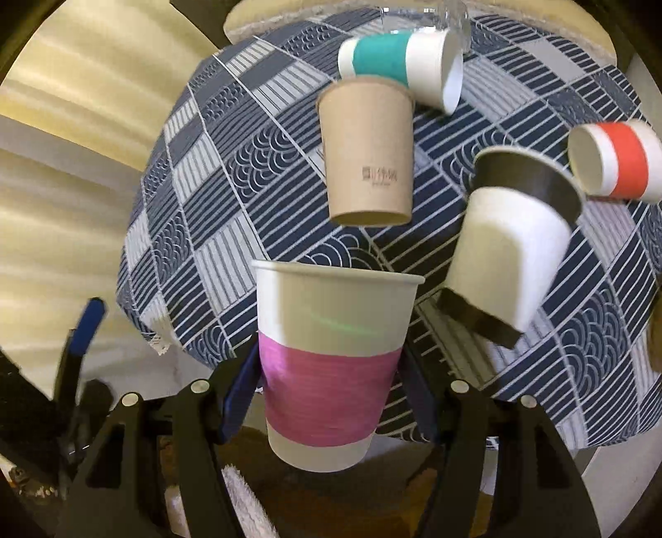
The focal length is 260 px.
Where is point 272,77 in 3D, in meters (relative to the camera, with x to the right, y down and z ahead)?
(-0.068, -0.242, 0.238)

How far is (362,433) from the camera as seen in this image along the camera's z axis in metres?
0.094

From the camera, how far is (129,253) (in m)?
0.301

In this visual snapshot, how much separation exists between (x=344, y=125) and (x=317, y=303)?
11.1cm

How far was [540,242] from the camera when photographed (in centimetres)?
8.5

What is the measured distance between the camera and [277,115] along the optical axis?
0.224 metres

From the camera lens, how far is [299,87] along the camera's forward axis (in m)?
0.220

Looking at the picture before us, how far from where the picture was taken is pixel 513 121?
14.1cm

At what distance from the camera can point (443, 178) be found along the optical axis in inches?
6.39

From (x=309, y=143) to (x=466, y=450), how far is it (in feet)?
0.761

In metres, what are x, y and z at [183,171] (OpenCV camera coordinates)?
(-0.186, -0.132, 0.269)

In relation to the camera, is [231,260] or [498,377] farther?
[231,260]

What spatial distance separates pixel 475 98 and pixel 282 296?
0.747 ft

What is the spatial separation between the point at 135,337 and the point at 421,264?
930 millimetres

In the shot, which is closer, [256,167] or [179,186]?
[256,167]

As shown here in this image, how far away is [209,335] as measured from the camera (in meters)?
0.219

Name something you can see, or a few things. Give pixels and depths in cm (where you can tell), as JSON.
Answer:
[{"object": "brown cup", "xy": [368, 152], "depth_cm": 12.7}, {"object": "pink band", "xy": [331, 372]}, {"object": "teal-banded cup", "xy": [396, 62], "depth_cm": 12.7}, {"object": "black-and-white cup", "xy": [509, 240], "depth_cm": 9.3}, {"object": "red-banded cup", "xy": [621, 162]}]

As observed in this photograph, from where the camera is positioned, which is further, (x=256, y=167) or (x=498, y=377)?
(x=256, y=167)
